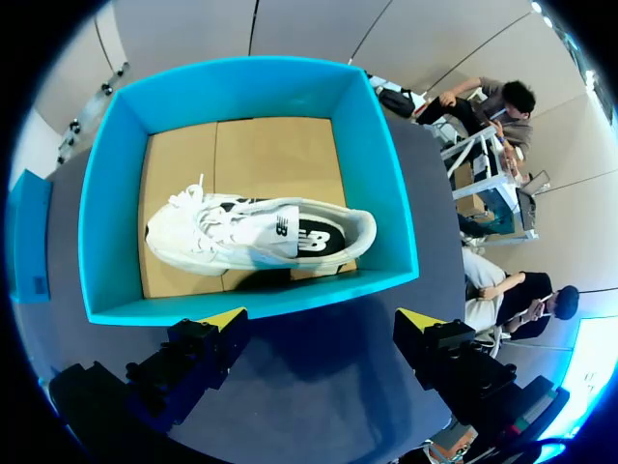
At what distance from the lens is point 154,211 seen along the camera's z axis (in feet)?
0.779

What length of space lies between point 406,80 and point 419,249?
1.874 metres

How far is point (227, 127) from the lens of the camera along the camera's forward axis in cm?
28.5

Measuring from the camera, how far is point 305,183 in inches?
12.55

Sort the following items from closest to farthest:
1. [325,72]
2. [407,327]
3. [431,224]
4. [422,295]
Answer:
[407,327]
[325,72]
[422,295]
[431,224]

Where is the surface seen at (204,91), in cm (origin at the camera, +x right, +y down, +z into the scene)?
(-17.1, -21.2, 20.0)

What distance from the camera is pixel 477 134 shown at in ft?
2.807

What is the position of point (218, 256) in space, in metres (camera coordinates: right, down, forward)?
(-0.109, 0.020, 0.194)

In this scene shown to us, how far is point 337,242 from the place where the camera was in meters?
0.269

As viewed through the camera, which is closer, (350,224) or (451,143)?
(350,224)

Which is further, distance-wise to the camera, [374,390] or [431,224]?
[431,224]

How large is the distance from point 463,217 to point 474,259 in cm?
28.1

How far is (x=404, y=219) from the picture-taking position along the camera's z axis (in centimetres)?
20.9

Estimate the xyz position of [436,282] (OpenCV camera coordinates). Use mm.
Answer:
(251, 98, 389)

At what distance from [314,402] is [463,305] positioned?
1.406 ft

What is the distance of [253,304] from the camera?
0.160 metres

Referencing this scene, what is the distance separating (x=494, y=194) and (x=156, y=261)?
1.348m

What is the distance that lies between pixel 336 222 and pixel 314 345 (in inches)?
7.77

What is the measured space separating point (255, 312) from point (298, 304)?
0.036 metres

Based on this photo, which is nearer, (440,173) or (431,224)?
(431,224)

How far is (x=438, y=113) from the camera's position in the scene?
123.7 centimetres

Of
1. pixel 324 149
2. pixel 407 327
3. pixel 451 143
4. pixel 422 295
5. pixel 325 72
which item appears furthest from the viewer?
pixel 451 143

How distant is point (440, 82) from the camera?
1229mm
